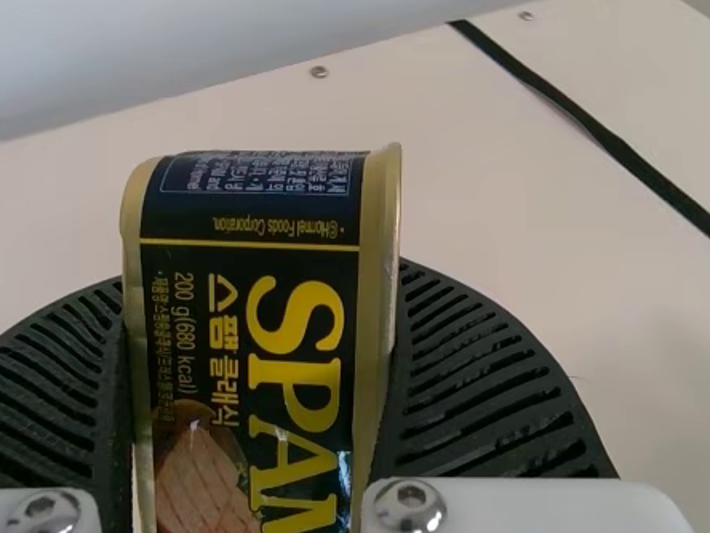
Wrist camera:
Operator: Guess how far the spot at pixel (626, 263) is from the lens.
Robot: 45.6 cm
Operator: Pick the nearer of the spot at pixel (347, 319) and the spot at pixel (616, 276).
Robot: the spot at pixel (347, 319)
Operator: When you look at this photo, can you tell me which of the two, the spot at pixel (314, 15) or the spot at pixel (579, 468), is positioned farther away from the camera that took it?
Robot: the spot at pixel (314, 15)
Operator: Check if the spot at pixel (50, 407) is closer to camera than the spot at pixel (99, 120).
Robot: yes
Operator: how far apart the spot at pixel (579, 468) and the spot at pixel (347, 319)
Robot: 4.1 cm
